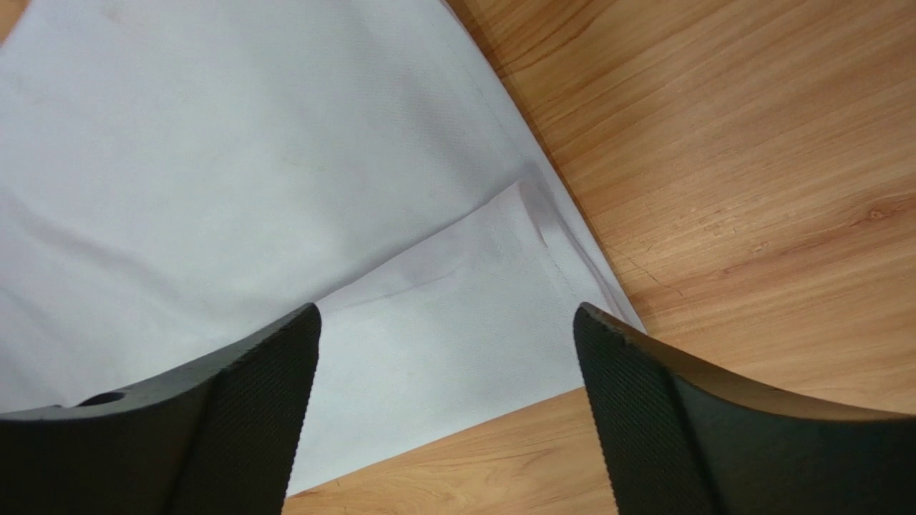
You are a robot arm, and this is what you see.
The white fabric at (249, 141) within 9 cm of the fingers' ends?
a: No
b: Yes
Answer:
a
